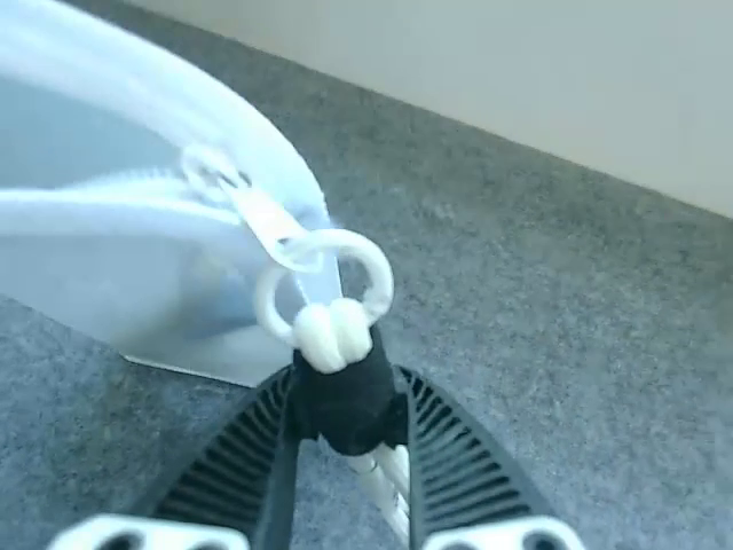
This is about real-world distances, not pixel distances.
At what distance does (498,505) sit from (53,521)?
8.66 inches

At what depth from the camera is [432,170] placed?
0.421 metres

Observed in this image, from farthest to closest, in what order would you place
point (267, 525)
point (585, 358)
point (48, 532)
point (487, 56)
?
1. point (487, 56)
2. point (585, 358)
3. point (48, 532)
4. point (267, 525)

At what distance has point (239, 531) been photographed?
0.258 ft

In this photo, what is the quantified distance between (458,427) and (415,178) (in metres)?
0.329

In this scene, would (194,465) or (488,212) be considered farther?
(488,212)

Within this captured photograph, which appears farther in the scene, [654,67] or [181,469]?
[654,67]

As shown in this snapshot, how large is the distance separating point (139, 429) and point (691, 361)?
1.032ft

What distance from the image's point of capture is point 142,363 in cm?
27.0

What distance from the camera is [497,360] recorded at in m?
0.302

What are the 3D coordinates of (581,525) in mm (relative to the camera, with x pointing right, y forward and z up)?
(94, 243, -117)

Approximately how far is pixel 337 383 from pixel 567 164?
0.396 metres

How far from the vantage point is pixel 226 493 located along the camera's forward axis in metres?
0.084

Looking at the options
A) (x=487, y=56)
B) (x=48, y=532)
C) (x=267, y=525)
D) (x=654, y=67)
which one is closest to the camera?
(x=267, y=525)

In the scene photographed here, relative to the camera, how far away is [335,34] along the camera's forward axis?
0.470 m

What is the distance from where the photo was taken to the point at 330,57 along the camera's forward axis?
0.488m

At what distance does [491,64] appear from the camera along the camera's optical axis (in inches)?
16.70

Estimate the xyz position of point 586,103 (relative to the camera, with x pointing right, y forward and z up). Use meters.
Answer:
(0.164, 0.412, 0.137)

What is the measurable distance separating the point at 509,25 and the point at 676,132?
152mm

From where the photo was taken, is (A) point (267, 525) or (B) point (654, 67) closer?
(A) point (267, 525)

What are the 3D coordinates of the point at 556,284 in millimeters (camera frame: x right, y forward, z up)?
(119, 349, -6)

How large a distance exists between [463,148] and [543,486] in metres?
0.287

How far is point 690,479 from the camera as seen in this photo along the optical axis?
0.265 metres
